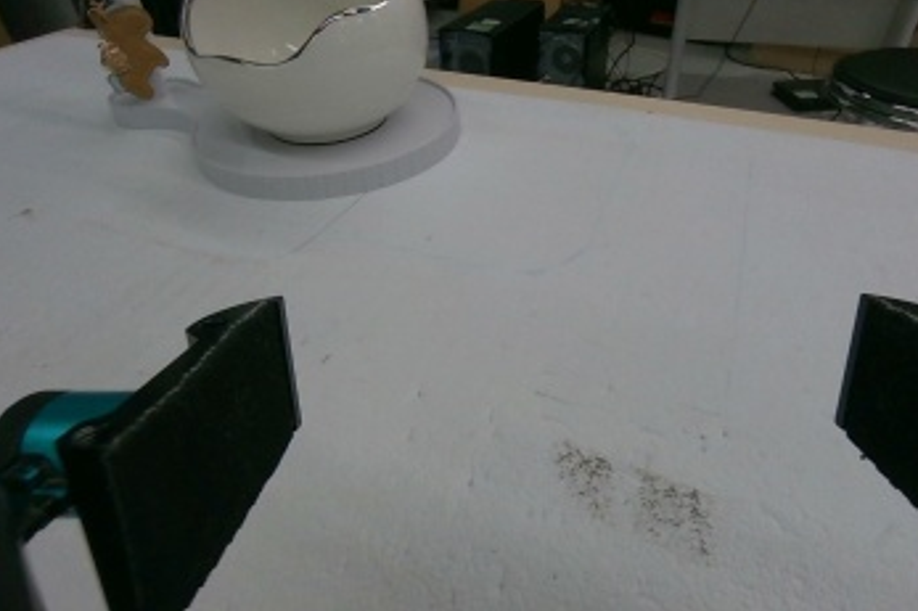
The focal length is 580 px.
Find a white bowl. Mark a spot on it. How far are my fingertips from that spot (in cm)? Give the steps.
Where the fingertips would meet: pixel (550, 329), depth ≈ 11.2 cm
White bowl: pixel (305, 46), depth ≈ 28.0 cm
Ahead = object depth - fingertip depth = 28.0 - 11.2 = 16.8 cm
Right of the fingertips ≈ -10.6 cm
Down from the fingertips ≈ -12.8 cm
Total distance = √(ahead² + right² + down²) = √(16.8² + (-10.6)² + (-12.8)²) = 23.6 cm
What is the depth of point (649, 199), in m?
0.312
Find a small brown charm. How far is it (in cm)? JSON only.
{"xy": [133, 56], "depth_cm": 37.5}
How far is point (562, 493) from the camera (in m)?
0.180
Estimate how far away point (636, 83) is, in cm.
205.3
